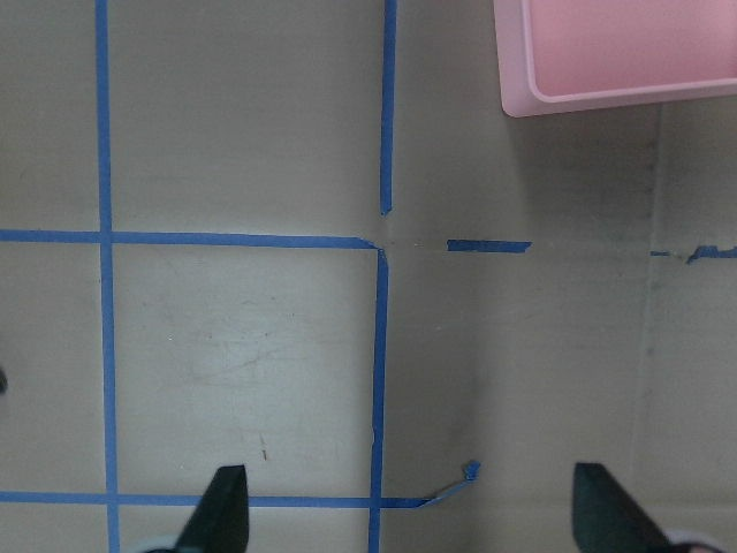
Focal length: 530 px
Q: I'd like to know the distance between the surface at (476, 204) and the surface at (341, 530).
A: 323mm
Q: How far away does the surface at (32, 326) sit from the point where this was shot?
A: 469mm
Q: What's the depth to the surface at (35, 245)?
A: 462mm
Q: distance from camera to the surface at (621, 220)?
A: 471mm
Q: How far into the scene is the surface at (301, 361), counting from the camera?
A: 479mm
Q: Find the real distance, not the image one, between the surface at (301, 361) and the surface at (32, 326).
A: 238mm
